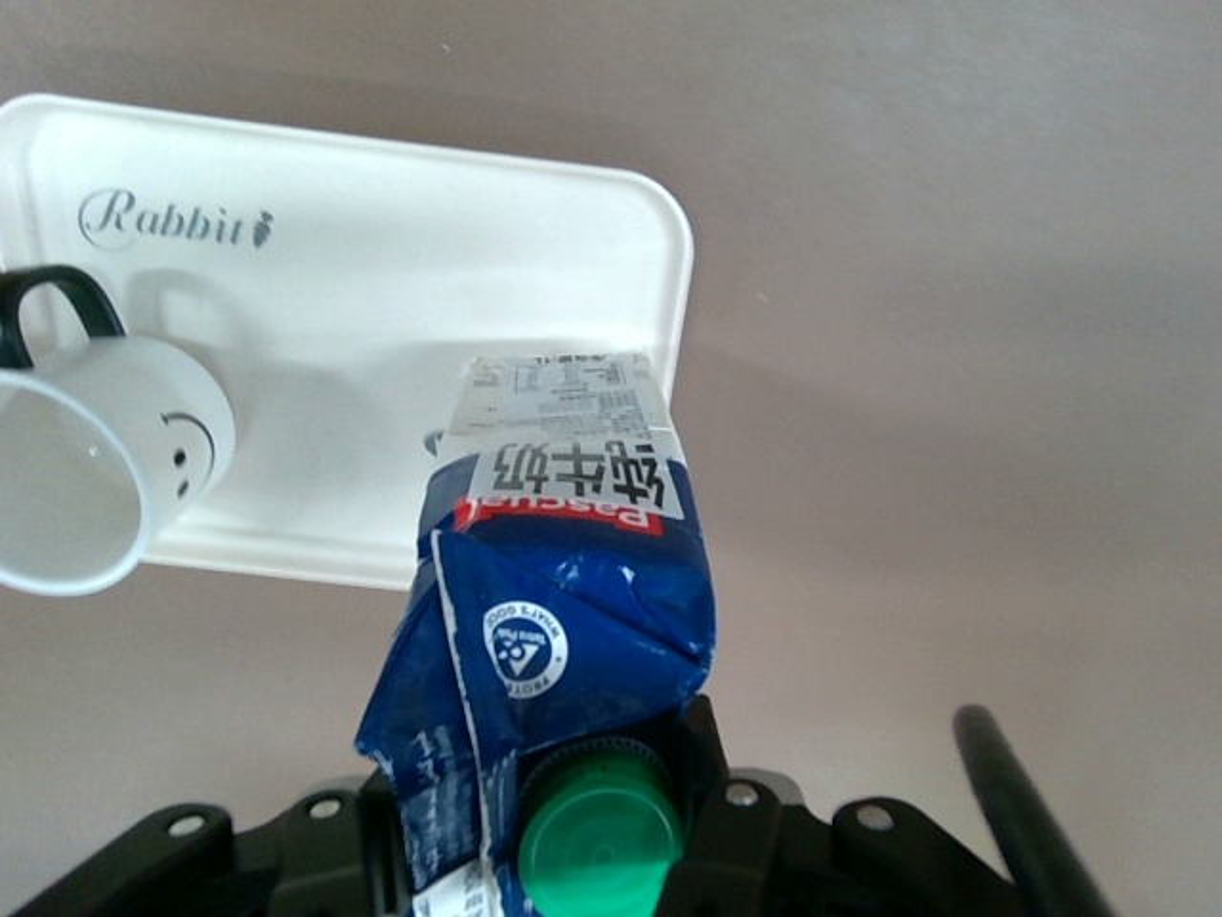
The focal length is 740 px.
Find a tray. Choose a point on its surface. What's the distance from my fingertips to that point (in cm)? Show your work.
Where the fingertips would meet: at (566, 730), depth ≈ 16.4 cm
Tray: at (333, 272), depth ≈ 33.6 cm
Forward = object depth − fingertip depth = 33.6 − 16.4 = 17.2 cm
Right of the fingertips ≈ -11.8 cm
Down from the fingertips ≈ -14.6 cm
Distance = √(forward² + right² + down²) = √(17.2² + (-11.8)² + (-14.6)²) = 25.5 cm
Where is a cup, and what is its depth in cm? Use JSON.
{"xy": [117, 428], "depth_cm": 27.4}
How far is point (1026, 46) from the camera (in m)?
0.307
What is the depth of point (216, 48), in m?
0.305
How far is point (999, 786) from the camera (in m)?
0.101
